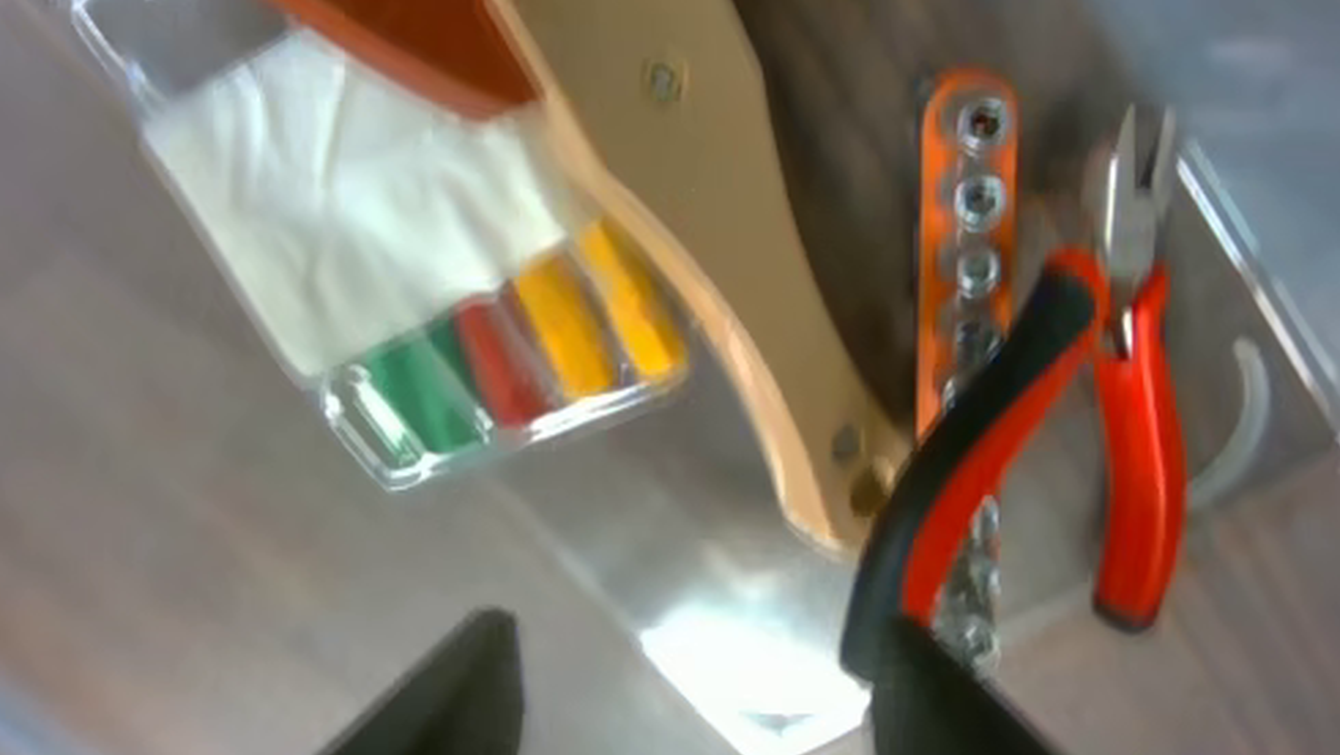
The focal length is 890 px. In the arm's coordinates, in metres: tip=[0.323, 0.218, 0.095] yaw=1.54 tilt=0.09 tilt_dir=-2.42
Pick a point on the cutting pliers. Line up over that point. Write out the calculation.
Cutting pliers: at (1092, 313)
Spot straight below the gripper: (714, 374)
Error right in the picture: about 0.066 m
Error up in the picture: about 0.014 m
Picture right, in the arm's axes = (cos(yaw), sin(yaw)) = (cos(1.54), sin(1.54)) = (0.031, 1.000)
Picture up, in the arm's axes = (-sin(yaw), cos(yaw)) = (-1.000, 0.031)
Move = error right * picture right + error up * picture up = 0.066 * (0.031, 1.000) + 0.014 * (-1.000, 0.031) = (-0.012, 0.066) m
New position = tip + move = (0.323, 0.218) + (-0.012, 0.066) = (0.311, 0.284) m
Distance to move = sqrt((-0.012)^2 + 0.066^2) = 0.067 m
Lined up to begin with (within 0.02 m)? 0.067 >= 0.02, so no
